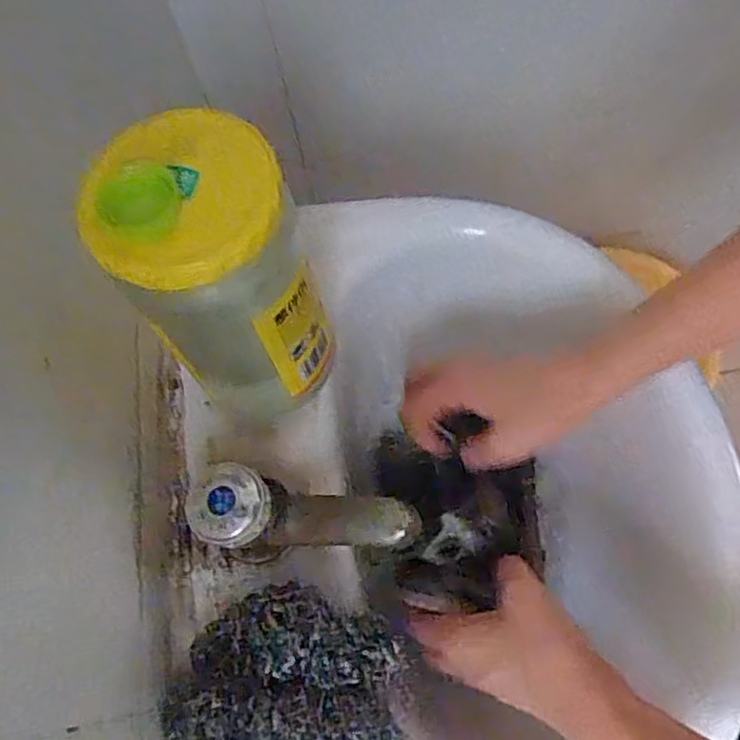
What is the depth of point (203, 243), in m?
0.304
